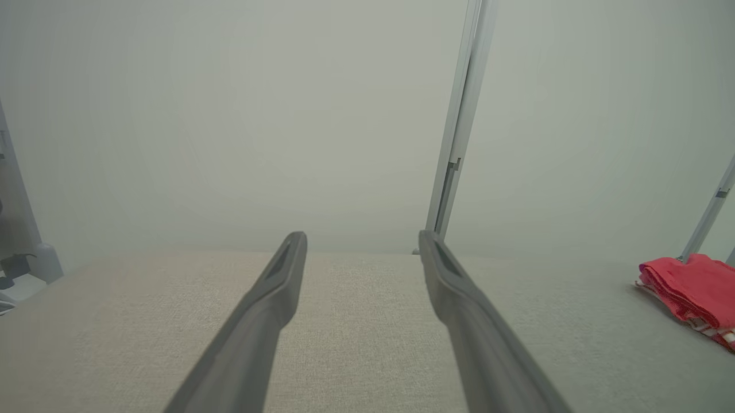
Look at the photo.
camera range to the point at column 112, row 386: 0.225 metres
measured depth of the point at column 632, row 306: 0.402 metres
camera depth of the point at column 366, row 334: 0.302 metres
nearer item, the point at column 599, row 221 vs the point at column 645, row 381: The point at column 645, row 381
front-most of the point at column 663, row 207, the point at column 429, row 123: The point at column 429, row 123
